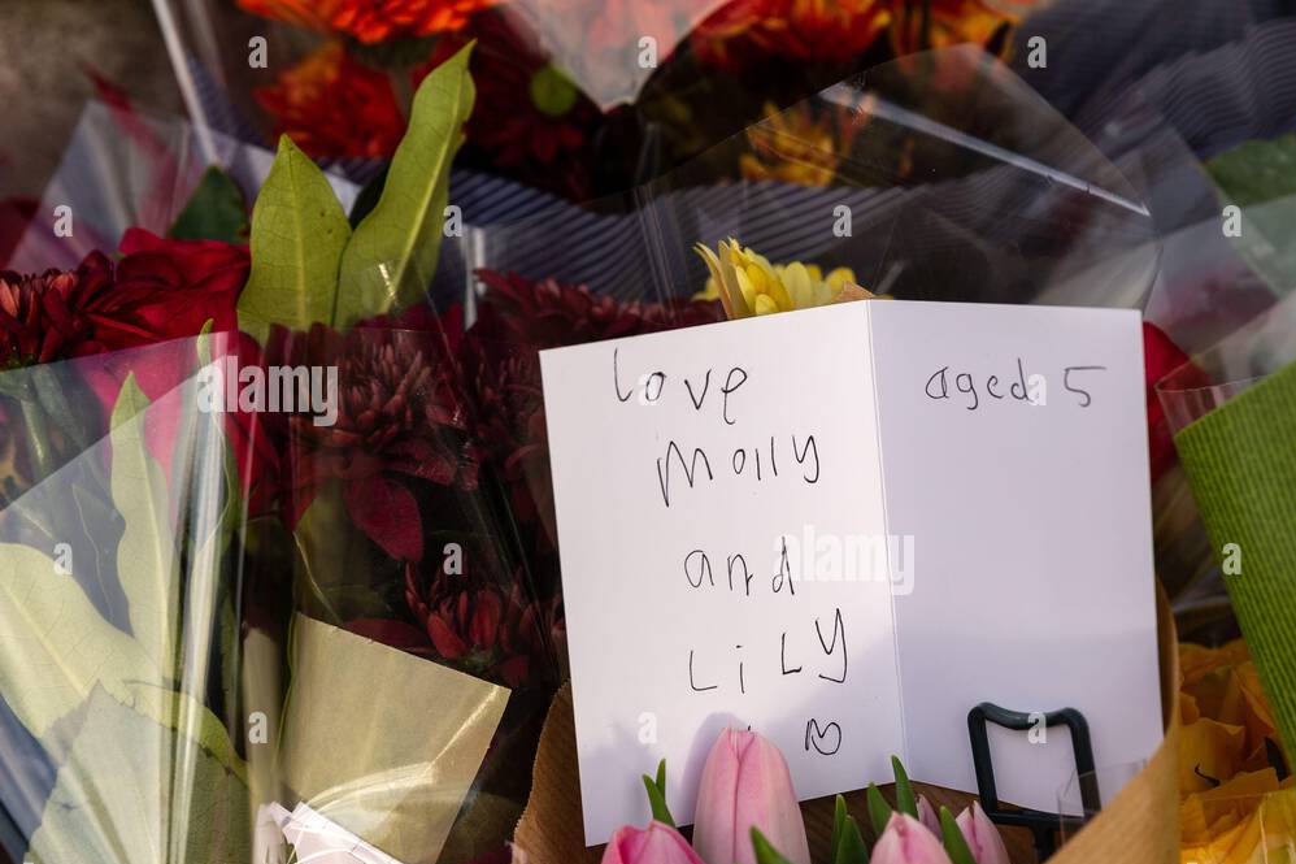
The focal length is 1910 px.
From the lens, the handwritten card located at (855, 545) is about 58.1 cm away.
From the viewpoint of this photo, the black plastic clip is 57.5 cm away.
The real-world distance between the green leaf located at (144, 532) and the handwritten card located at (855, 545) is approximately 21.5 cm.
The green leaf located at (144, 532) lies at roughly 57.5 cm from the camera.
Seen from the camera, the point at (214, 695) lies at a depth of 58.4 cm.
